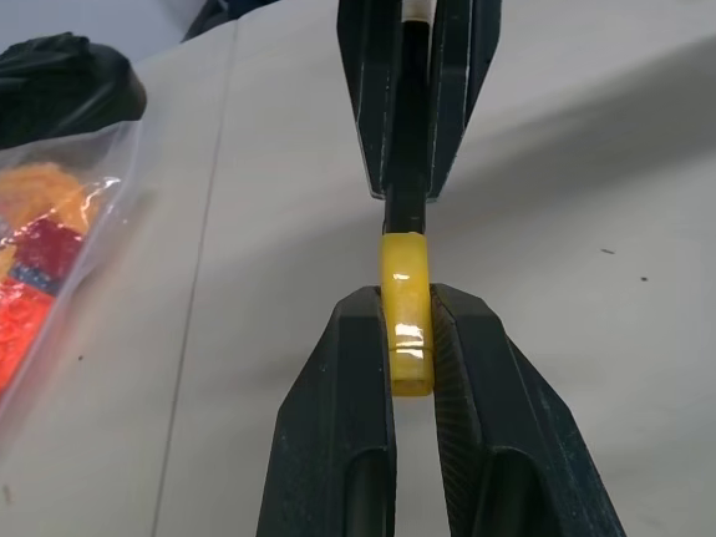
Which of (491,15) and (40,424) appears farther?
(40,424)

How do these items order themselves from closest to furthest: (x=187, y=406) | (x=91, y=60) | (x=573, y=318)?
1. (x=573, y=318)
2. (x=187, y=406)
3. (x=91, y=60)

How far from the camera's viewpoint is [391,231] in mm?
107

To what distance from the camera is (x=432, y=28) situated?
0.394 ft

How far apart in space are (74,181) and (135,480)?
246mm

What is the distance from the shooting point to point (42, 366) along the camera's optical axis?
310 millimetres

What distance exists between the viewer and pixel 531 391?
2.65 inches

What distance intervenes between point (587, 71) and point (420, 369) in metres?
0.268

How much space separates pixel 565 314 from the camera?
203mm

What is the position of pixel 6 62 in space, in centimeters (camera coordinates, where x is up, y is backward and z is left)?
(20.1, -47.2, 34.2)

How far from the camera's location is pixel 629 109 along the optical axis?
0.256 m

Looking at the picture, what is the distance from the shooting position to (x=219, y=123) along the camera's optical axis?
0.419m

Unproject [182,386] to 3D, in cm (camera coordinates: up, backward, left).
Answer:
(-6.2, -26.0, 9.2)

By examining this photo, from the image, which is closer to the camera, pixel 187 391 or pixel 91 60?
pixel 187 391

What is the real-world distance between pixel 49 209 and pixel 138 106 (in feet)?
0.652

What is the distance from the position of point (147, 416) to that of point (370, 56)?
22.3 centimetres

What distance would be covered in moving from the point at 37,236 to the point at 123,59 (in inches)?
10.37

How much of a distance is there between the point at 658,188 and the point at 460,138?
0.526ft

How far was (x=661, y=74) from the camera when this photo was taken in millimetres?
263

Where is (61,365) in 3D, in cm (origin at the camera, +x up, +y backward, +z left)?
(-6.1, -30.5, 18.5)

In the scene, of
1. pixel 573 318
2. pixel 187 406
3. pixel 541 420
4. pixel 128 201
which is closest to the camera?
pixel 541 420

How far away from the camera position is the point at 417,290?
0.095 metres

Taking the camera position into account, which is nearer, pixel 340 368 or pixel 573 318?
pixel 340 368
